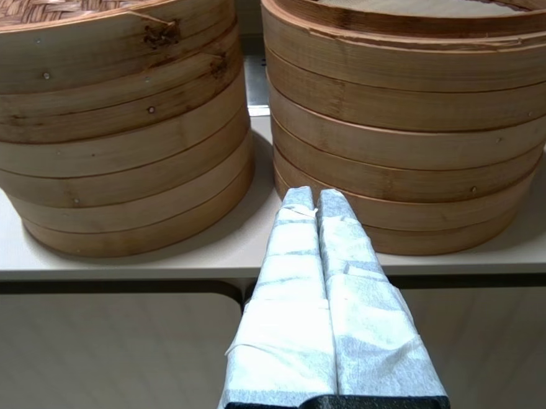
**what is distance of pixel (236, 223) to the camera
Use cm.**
38.3 centimetres

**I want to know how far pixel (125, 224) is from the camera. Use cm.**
34.0 centimetres

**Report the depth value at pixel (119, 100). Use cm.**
28.1 centimetres

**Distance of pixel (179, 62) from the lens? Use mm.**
291 millimetres

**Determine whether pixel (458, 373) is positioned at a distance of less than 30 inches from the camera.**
Yes

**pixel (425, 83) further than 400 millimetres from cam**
No

